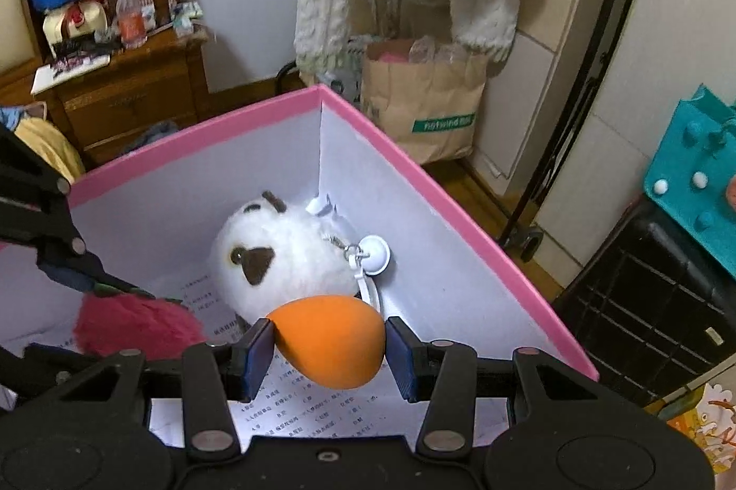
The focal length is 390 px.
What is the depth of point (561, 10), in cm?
72.1
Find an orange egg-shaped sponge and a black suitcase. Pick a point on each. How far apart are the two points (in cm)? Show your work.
Orange egg-shaped sponge: at (331, 339), depth ≈ 13.8 cm
Black suitcase: at (653, 310), depth ≈ 52.8 cm
Offset in the image plane ≈ 60.8 cm
Depth offset = 52.8 - 13.8 = 39.0 cm
Total distance = √(offset in the image plane² + depth offset²) = √(60.8² + 39.0²) = 72.2 cm
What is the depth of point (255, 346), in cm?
11.6
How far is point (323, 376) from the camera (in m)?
0.139
